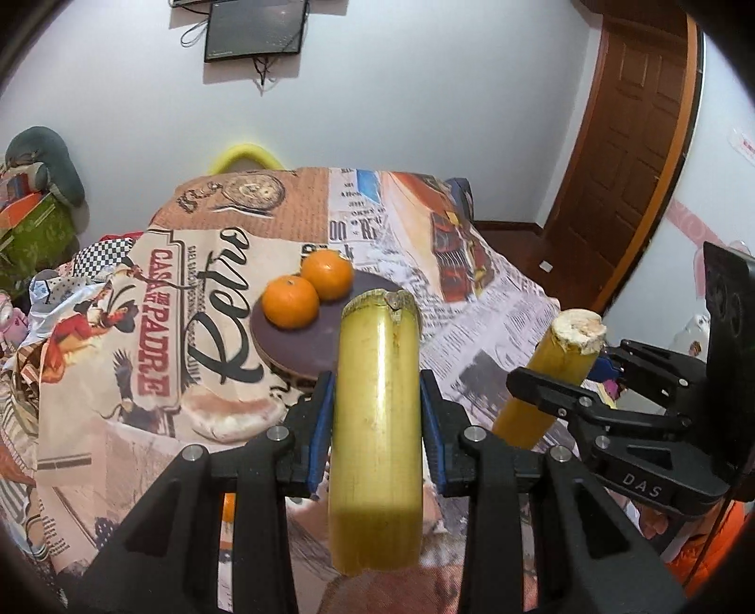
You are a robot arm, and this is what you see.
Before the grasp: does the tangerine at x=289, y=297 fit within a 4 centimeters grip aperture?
No.
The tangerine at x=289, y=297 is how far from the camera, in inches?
11.6 inches or so.
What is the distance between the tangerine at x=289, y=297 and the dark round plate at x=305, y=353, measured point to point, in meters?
I get 0.060 meters.
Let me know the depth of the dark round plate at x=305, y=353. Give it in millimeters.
The depth is 287 millimeters.
